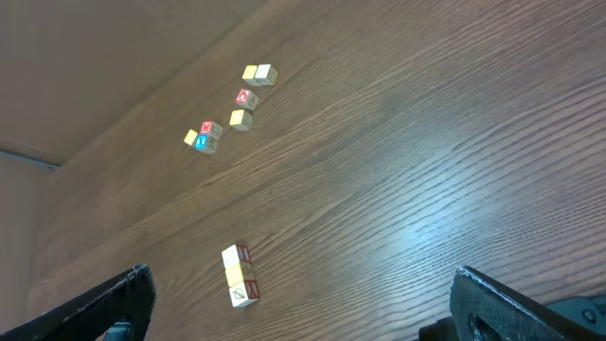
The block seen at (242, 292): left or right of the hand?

Left.

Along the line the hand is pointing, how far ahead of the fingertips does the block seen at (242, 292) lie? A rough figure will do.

27 cm.

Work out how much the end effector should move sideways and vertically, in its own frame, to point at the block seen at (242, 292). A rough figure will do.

9 cm to the left, 29 cm down.

